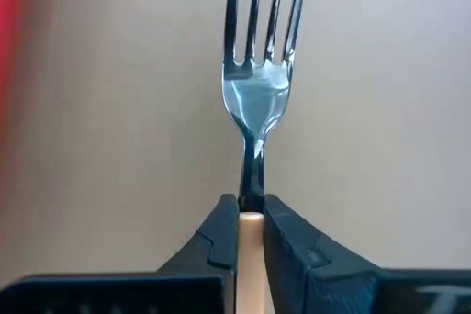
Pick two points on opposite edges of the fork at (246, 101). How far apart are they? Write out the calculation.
Physical size ≈ 2.2 cm
Opposite edges: (224, 100), (286, 105)
Size in pixels = √((286 − 224)² + (105 − 100)²) = 62 px
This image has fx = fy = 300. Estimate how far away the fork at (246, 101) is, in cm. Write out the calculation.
Distance from the camera = focal length × physical size / size in pixels = 300 × 2.2 / 62 = 10.6 cm
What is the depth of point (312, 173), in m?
0.205
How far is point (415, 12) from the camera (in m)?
0.208
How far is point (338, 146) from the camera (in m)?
0.208
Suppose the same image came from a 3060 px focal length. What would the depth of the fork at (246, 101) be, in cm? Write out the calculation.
Distance from the camera = focal length × physical size / size in pixels = 3060 × 2.2 / 62 = 108.6 cm
